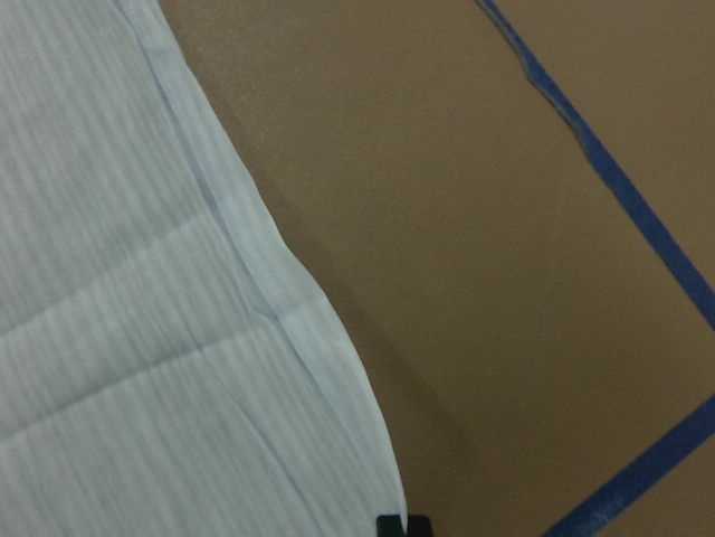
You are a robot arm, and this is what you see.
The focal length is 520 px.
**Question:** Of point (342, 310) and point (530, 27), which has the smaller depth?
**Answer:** Point (342, 310)

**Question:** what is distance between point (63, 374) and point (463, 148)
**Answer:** Approx. 16.1 cm

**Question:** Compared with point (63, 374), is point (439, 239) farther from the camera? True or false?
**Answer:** True

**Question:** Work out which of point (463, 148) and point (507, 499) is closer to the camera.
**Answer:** Point (507, 499)

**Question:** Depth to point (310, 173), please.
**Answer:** Approx. 19.2 cm

